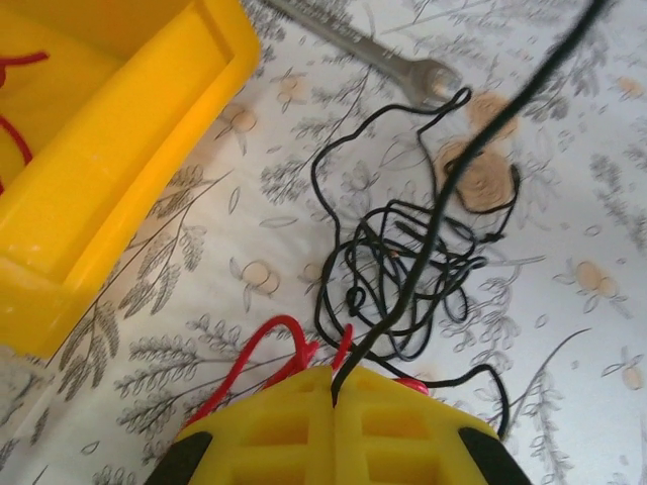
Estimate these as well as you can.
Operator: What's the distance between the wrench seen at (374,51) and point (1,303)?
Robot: 177 millimeters
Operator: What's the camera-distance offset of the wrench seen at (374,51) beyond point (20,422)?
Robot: 82 millimeters
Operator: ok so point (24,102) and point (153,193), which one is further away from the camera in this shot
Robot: Point (24,102)
